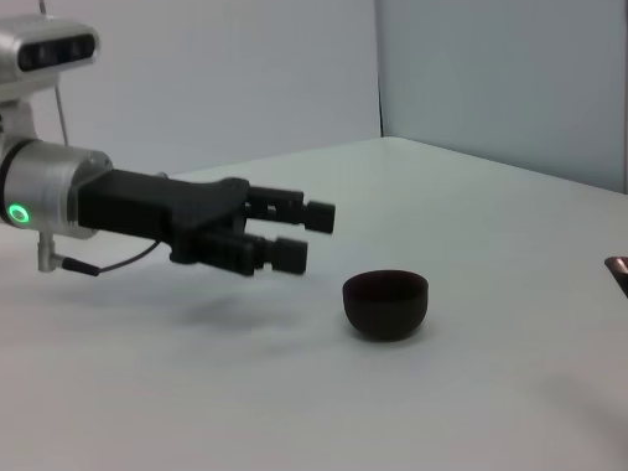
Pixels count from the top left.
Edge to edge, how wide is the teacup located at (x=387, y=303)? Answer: about 4.8 centimetres
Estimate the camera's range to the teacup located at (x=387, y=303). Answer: about 42.2 centimetres
